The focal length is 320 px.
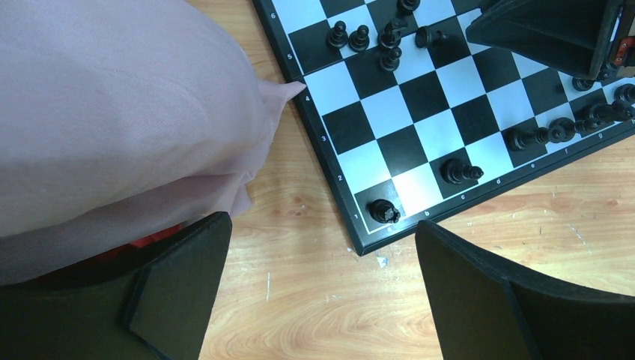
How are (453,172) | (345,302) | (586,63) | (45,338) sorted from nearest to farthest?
1. (45,338)
2. (586,63)
3. (453,172)
4. (345,302)

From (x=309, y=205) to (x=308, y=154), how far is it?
4.1cm

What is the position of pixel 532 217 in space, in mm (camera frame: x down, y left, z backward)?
(30, -180, -276)

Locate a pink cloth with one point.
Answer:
(112, 112)

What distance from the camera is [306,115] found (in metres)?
0.241

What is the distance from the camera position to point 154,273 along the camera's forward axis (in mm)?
85

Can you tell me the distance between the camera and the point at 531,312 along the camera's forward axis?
0.218ft

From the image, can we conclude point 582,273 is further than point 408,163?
Yes

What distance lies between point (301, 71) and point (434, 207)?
14.5cm

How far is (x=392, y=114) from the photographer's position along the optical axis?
0.245 meters

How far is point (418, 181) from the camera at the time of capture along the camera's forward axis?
9.81 inches

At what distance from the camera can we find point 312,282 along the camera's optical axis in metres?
0.262

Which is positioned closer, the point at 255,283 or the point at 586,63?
the point at 586,63

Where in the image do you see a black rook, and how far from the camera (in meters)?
(383, 211), 0.234 meters

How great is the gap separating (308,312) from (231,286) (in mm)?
66

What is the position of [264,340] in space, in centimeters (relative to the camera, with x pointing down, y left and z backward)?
(12.7, 4.7, -26.0)

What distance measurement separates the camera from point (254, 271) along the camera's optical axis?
25.7 centimetres

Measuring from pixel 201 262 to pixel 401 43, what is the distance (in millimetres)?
213

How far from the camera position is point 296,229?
0.259m
